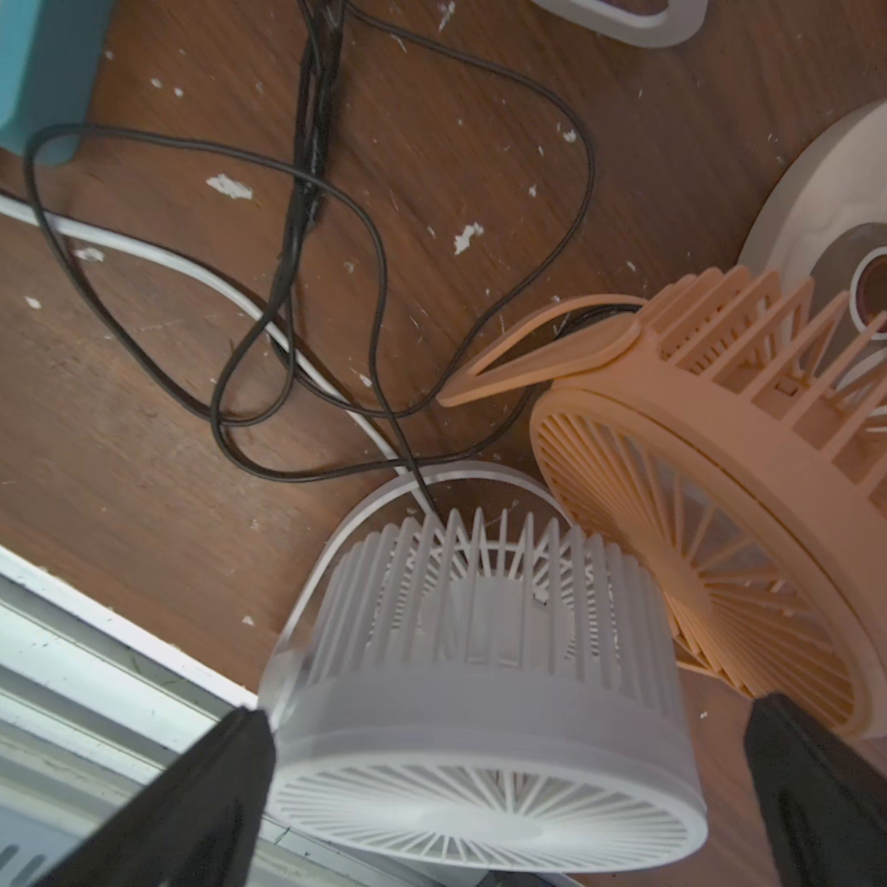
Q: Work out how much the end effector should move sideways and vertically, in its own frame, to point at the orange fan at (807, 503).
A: 65 millimeters right, 30 millimeters up
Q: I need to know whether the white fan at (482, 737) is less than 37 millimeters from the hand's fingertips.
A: Yes
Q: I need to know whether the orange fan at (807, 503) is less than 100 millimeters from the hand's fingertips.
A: Yes
